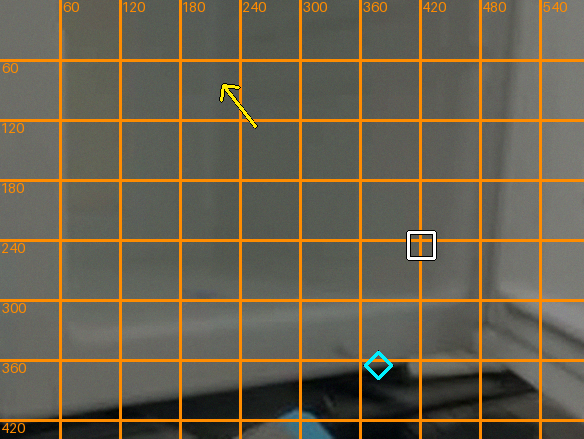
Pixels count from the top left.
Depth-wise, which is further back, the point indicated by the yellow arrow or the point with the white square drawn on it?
point indicated by the yellow arrow
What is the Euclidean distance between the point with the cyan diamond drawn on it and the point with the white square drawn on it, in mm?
100
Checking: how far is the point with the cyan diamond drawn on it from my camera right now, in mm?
519
